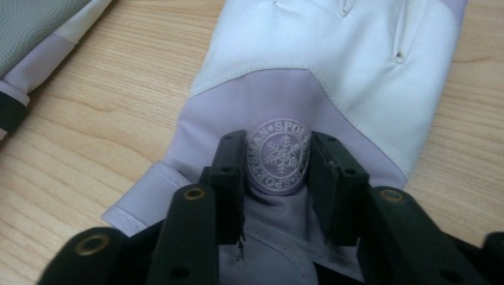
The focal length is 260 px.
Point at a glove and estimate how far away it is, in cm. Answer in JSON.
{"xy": [273, 71], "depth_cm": 10.6}
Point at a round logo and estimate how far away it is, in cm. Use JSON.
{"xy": [278, 140], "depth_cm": 9.3}
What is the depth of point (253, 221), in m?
0.09
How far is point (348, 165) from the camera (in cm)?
7.4
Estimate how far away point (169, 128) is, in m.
0.14
